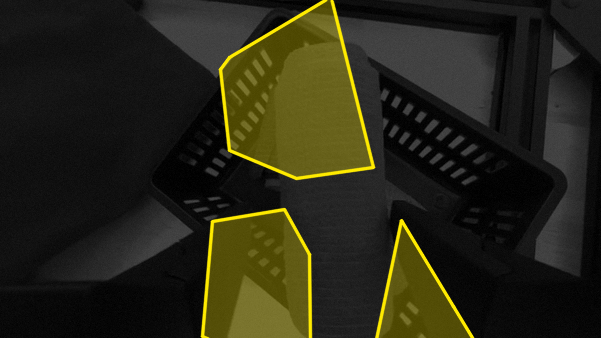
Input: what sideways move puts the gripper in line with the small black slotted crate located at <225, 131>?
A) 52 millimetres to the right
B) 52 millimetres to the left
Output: B)
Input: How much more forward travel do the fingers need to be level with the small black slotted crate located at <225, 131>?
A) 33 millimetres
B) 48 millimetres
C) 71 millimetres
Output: C)
